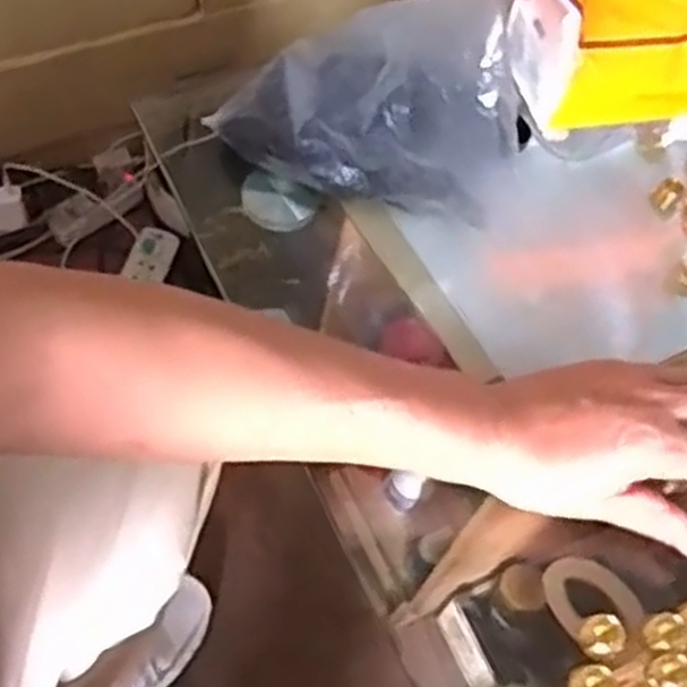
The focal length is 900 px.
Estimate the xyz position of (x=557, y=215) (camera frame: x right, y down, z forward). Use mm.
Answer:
(158, -96, 682)

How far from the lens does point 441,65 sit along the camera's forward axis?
19.74 inches

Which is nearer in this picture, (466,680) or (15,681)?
(15,681)

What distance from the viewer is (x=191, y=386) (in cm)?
40.7

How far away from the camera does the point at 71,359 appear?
369 mm

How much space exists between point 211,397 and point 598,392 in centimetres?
20.5

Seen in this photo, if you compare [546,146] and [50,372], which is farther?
[546,146]

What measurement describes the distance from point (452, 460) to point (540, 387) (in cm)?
6.3

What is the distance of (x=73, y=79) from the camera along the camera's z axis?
105.0 centimetres

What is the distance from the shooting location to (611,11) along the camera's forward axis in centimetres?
53.7

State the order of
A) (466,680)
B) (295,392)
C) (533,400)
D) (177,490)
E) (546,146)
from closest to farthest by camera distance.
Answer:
(295,392) < (533,400) < (177,490) < (546,146) < (466,680)

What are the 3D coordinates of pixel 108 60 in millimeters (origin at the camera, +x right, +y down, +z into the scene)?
(-285, -343, 1046)

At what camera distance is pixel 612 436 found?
467 mm

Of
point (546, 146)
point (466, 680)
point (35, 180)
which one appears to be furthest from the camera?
point (35, 180)

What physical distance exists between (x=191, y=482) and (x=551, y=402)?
216mm

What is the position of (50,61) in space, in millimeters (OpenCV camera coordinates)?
(-346, -333, 1015)

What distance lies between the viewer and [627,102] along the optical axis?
22.51 inches

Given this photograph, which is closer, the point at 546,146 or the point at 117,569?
the point at 117,569

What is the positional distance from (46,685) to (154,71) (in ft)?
2.613

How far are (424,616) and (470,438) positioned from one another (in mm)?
555

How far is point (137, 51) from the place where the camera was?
107.1 cm

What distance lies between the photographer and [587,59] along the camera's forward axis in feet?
1.780
